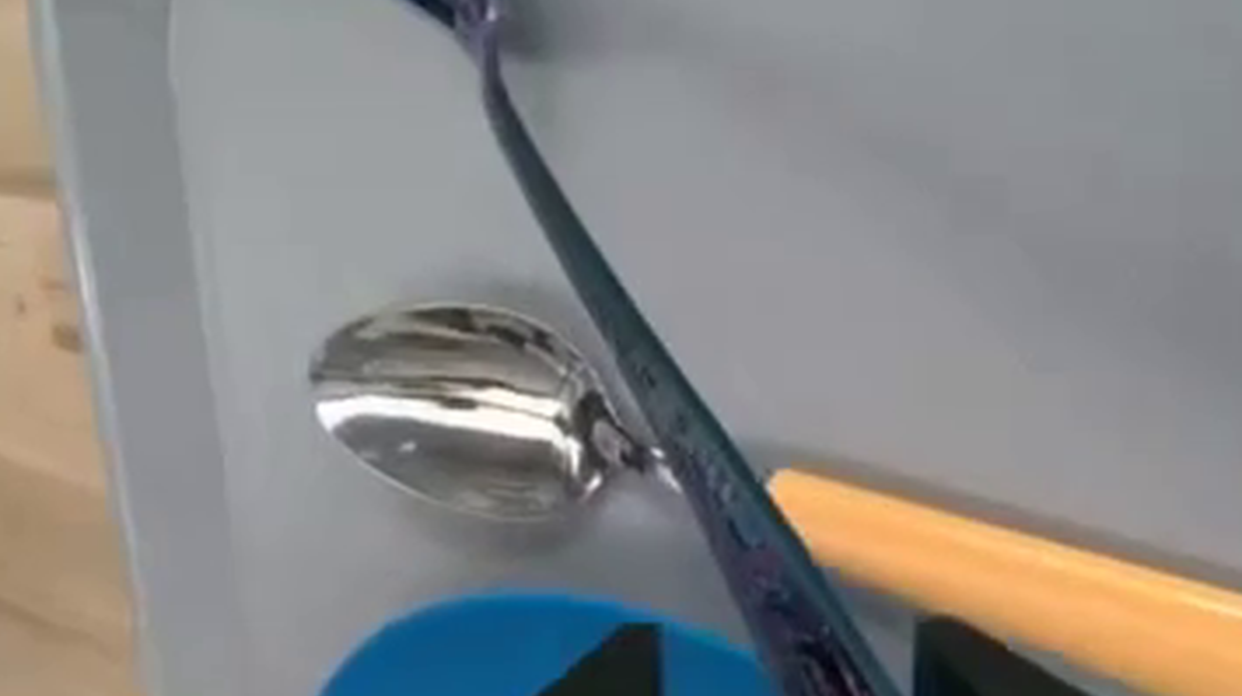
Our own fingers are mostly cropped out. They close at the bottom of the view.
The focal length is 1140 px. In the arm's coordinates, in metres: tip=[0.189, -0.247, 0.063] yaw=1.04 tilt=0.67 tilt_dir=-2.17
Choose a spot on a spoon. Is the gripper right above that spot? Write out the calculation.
Spoon: at (883, 557)
Spot straight below the gripper: (1075, 475)
Gap right in the image ≈ -0.023 m
Gap up in the image ≈ -0.014 m
Image right, in the arm's axes = (cos(yaw), sin(yaw)) = (cos(1.04), sin(1.04)) = (0.506, 0.862)
Image up, in the arm's axes = (-sin(yaw), cos(yaw)) = (-0.862, 0.506)
Move = gap right × image right + gap up × image up = -0.023 × (0.506, 0.862) + (-0.014) × (-0.862, 0.506) = (0.000, -0.027) m
Goal = tip + move = (0.189, -0.247) + (0.000, -0.027) = (0.189, -0.274) m
Distance to move = √(0.000² + (-0.027)²) = 0.027 m
Lined up (within 0.02 m)? 0.027 ≥ 0.02, so no
